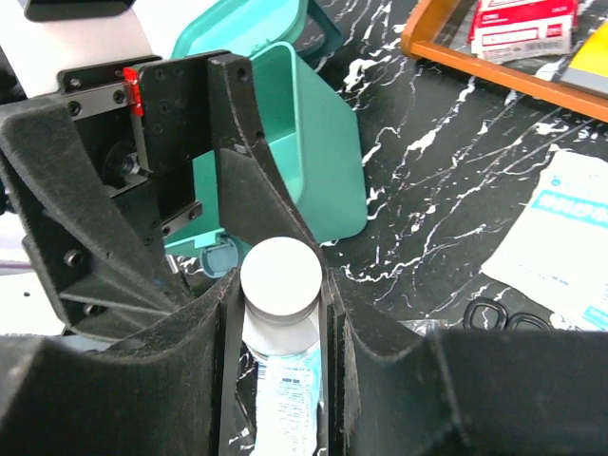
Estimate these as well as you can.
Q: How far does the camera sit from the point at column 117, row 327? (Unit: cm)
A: Estimated at 16.5 centimetres.
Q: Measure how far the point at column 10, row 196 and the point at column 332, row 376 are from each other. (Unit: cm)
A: Somewhere around 12.1 centimetres.
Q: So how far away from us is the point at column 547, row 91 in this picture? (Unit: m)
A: Estimated at 0.277 metres.
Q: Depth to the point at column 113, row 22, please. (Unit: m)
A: I'd say 0.151 metres.
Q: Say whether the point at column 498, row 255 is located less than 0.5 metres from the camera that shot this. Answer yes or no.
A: yes
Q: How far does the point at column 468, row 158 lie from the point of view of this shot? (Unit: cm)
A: The point at column 468, row 158 sits about 33.0 centimetres away.
